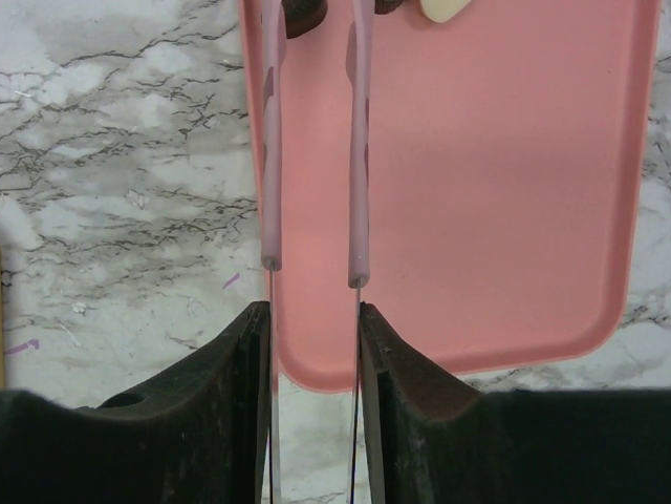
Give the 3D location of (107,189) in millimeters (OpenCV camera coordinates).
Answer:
(-118, -32, 233)

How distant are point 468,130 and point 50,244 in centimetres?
23.2

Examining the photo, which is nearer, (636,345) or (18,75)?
(18,75)

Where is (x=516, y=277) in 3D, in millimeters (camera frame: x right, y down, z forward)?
(111, 16, 280)

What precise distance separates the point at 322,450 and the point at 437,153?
19.8cm

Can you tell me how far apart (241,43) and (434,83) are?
0.102 metres

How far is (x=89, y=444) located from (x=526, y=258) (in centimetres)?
27.5

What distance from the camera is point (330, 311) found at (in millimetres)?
266

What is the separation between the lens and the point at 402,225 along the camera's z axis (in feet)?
0.854

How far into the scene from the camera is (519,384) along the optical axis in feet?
0.997

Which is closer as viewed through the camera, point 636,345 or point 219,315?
point 219,315

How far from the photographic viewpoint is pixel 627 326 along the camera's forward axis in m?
0.307

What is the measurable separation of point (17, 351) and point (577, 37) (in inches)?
13.87

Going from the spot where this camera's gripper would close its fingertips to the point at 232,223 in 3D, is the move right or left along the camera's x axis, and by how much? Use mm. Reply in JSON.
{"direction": "left", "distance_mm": 50}

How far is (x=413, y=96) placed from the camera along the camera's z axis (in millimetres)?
244

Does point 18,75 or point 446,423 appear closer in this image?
point 446,423

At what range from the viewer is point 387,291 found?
0.269 meters

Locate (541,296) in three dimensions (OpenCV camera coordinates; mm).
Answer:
(130, 28, 286)

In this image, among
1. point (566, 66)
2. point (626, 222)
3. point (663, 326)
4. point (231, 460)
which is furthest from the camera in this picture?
point (663, 326)

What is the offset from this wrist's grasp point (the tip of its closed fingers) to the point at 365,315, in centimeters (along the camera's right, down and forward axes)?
(1.5, -0.2, -1.9)

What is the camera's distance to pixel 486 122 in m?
0.254

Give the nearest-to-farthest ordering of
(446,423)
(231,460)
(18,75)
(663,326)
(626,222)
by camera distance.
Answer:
(446,423) < (231,460) < (18,75) < (626,222) < (663,326)

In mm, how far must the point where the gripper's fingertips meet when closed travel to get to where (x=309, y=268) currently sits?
109

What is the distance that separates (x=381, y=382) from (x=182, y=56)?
0.667 ft

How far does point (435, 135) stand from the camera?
25.1 cm

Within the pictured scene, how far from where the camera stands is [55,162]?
0.740 ft

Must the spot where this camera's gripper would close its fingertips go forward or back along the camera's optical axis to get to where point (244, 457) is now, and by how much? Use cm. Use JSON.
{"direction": "back", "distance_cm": 5.5}
